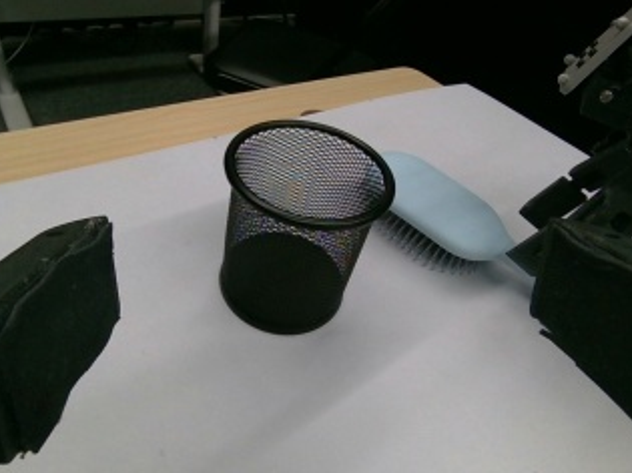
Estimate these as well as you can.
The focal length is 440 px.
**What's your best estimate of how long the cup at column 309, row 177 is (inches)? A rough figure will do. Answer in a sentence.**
The longest visible dimension of the cup at column 309, row 177 is 5 inches.

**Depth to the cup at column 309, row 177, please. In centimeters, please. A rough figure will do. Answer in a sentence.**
Looking through the camera, the cup at column 309, row 177 is about 28 centimeters away.

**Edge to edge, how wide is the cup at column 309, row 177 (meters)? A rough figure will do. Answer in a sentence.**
The estimated width of the cup at column 309, row 177 is 0.07 meters.

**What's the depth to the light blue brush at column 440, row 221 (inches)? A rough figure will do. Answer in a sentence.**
Along the camera's viewing axis, the light blue brush at column 440, row 221 is 12 inches out.

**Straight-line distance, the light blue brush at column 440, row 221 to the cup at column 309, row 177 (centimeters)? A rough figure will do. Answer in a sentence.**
As the crow flies, the light blue brush at column 440, row 221 to the cup at column 309, row 177 is 10 centimeters.

